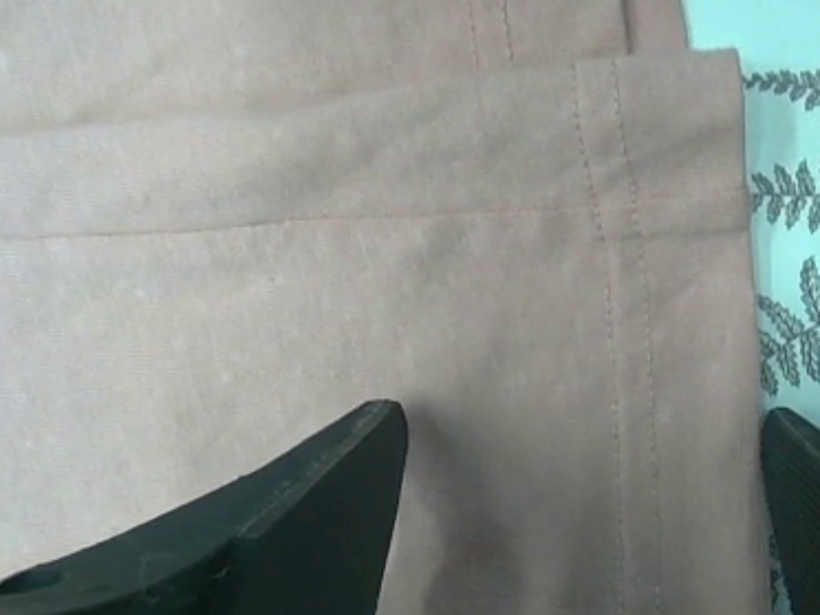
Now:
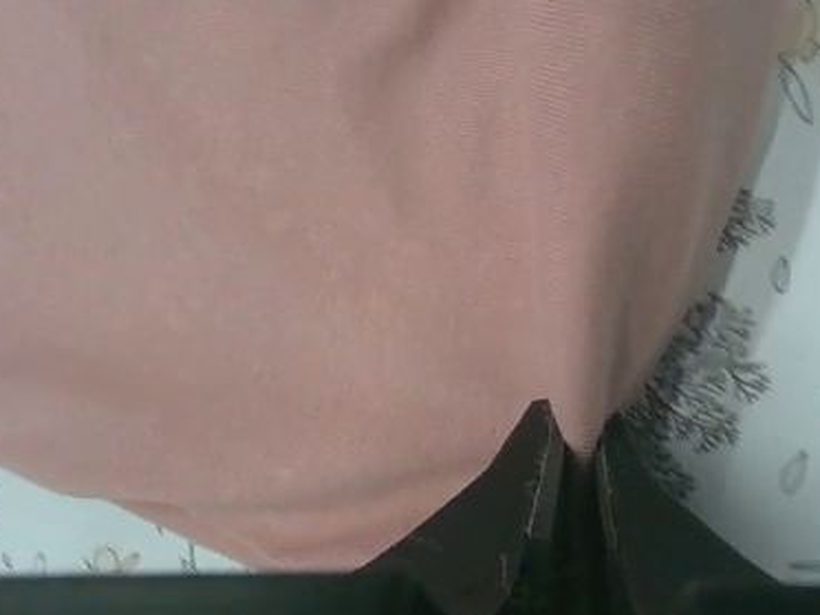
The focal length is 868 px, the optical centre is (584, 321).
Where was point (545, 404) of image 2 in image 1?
moved
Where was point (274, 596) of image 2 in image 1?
on the gripper
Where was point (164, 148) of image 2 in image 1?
out of view
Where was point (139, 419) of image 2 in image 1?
out of view
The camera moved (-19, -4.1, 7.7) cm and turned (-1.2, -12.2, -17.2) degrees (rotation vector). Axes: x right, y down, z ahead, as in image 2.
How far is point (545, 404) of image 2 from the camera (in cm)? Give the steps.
Same point in image 1: it moved, so can't triangulate
Estimated depth ≈ 14.5 cm
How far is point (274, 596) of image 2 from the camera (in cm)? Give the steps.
Same point in image 1: it moves with the camera, so can't triangulate
Estimated depth ≈ 3.2 cm
